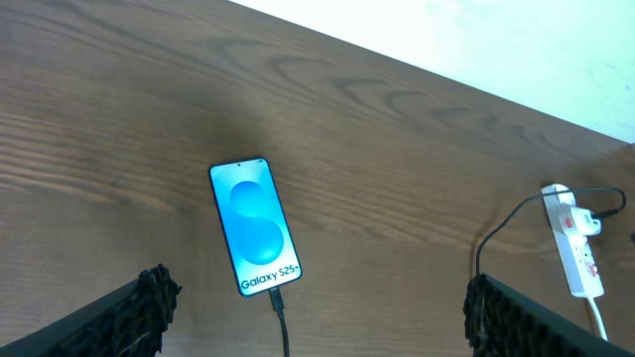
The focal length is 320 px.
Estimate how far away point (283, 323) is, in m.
0.354
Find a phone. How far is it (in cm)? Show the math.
Pixel: (261, 247)
Endpoints: (238, 161), (271, 286)
Size in the image = sqrt((271 - 238)^2 + (286 - 161)^2) = 129 px
Physical size: about 15.4 cm
Distance = focal length * physical size / size in the image = 320 * 15.4 / 129 = 38.2 cm
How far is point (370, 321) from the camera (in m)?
0.397
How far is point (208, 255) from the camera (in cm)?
35.3
